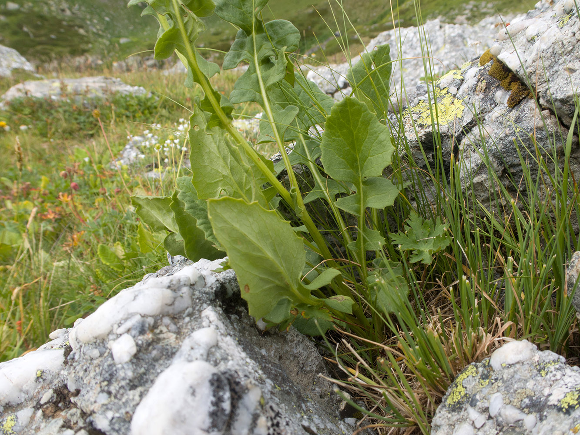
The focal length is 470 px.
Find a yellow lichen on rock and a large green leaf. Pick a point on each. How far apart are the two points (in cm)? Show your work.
Yellow lichen on rock: pixel (442, 107), depth ≈ 71.6 cm
Large green leaf: pixel (359, 163), depth ≈ 57.7 cm
Difference across the image ≈ 17.9 cm
Depth difference = 71.6 - 57.7 = 13.9 cm
Total distance = √(difference across the image² + depth difference²) = √(17.9² + 13.9²) = 22.7 cm
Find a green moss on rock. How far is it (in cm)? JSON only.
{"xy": [506, 79], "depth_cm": 66.4}
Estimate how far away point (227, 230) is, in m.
0.457
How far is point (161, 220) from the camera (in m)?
0.690
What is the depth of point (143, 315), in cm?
46.5
